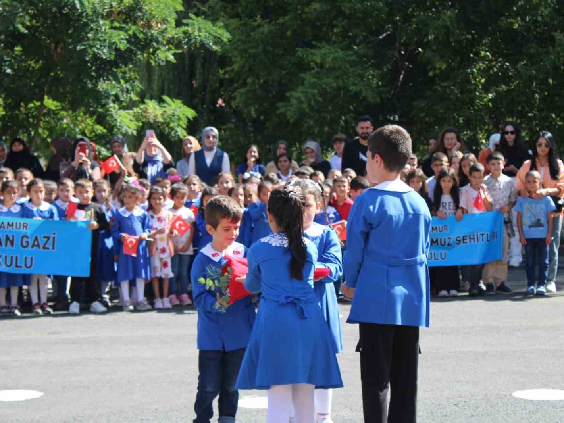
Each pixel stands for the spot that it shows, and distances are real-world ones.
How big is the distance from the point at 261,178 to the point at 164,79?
957cm

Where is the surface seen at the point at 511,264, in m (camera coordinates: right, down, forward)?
(3.41, 0.79, 14.37)

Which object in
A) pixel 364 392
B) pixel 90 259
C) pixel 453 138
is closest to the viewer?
pixel 364 392

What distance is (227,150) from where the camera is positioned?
21.0 meters

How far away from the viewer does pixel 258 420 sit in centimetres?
650

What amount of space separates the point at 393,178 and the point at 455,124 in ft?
48.3

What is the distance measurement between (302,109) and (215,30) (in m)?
2.98

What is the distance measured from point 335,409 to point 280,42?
45.9 ft

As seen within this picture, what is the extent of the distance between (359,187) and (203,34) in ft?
17.9

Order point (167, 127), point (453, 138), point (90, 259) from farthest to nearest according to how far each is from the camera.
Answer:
point (167, 127) → point (453, 138) → point (90, 259)

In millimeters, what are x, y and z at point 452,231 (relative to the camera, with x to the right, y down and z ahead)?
(2254, 265, 12786)

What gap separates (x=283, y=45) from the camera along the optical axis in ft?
65.2

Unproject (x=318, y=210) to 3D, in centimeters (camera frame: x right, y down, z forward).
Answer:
(24, 0, 645)

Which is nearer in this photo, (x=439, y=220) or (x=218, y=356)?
(x=218, y=356)

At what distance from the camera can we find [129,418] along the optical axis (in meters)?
6.50

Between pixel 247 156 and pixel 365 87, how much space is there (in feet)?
12.8

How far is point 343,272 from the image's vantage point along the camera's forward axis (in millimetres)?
5425

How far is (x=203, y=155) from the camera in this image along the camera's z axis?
14.8 metres

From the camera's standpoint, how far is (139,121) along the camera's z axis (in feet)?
57.3

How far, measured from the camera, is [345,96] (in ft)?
62.1

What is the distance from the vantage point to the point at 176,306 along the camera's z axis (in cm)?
1210

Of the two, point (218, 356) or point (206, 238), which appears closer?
point (218, 356)

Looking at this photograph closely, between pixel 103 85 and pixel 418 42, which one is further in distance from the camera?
pixel 418 42
